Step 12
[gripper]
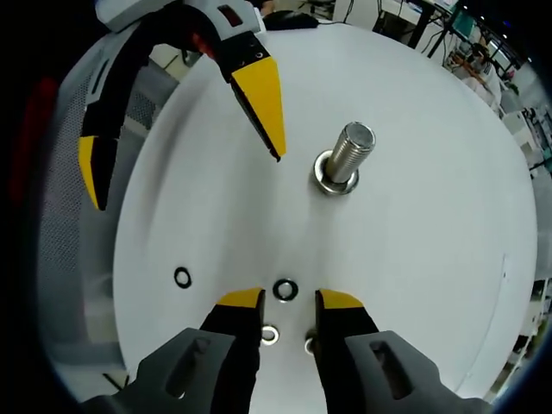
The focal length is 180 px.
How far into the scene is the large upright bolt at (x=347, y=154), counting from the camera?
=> 9.3 cm.
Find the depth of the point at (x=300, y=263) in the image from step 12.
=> 13.6 cm.
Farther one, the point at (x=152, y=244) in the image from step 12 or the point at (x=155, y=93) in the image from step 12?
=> The point at (x=155, y=93) in the image from step 12.
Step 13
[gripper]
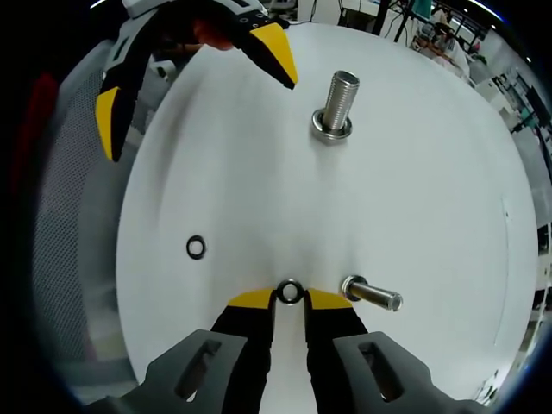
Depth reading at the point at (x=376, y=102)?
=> 17.3 cm.
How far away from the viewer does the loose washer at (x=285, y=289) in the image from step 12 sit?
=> 13.2 cm.
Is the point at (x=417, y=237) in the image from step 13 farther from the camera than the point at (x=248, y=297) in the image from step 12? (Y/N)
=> Y.
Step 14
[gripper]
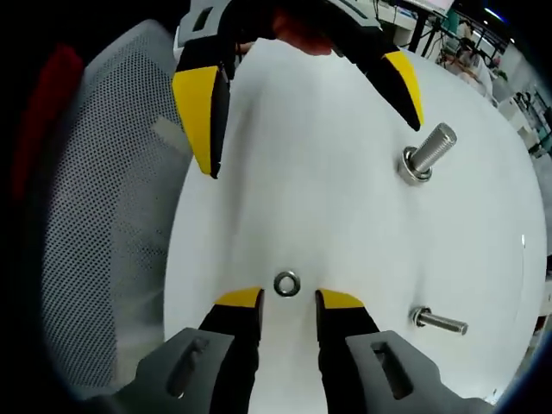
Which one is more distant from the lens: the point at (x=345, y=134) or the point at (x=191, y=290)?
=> The point at (x=345, y=134).
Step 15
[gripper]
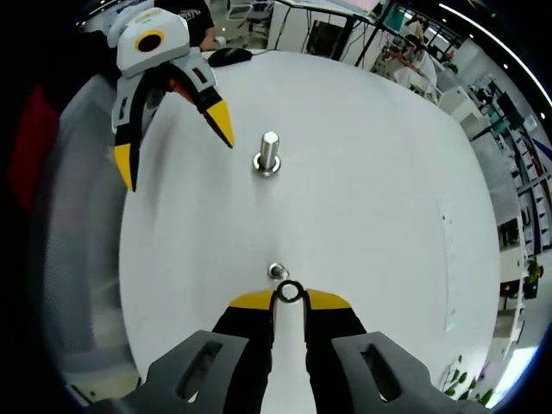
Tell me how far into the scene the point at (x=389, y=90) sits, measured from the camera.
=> 39.4 cm.
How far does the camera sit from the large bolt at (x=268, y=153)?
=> 19.7 cm.
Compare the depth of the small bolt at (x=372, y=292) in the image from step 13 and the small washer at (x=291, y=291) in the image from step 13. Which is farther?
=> The small washer.
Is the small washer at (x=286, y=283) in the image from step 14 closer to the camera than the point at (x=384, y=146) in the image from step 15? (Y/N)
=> Y.
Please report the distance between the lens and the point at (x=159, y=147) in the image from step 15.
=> 23.0 cm.
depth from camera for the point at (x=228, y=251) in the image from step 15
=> 20.6 cm.
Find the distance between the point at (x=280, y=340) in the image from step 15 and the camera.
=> 18.2 cm.
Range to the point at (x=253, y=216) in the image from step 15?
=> 22.3 cm.
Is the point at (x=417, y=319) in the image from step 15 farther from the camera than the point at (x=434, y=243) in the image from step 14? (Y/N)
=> Y.
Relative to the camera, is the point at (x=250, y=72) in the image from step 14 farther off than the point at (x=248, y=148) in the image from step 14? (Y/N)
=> Y.
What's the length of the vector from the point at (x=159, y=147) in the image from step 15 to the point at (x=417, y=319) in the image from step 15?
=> 51.4 cm.
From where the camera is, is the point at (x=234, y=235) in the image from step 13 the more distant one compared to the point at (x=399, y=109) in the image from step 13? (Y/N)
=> N.
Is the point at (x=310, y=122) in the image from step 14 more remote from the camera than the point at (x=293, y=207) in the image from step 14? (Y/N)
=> Y.
